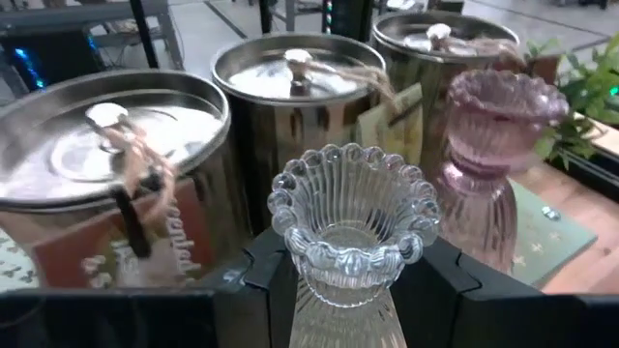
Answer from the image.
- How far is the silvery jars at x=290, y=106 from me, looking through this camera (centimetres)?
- 11.6 cm
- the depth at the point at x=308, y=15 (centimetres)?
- 328.4 cm
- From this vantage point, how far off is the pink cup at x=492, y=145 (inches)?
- 4.7 in
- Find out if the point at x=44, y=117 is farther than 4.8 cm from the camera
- Yes
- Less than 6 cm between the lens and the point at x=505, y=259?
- No
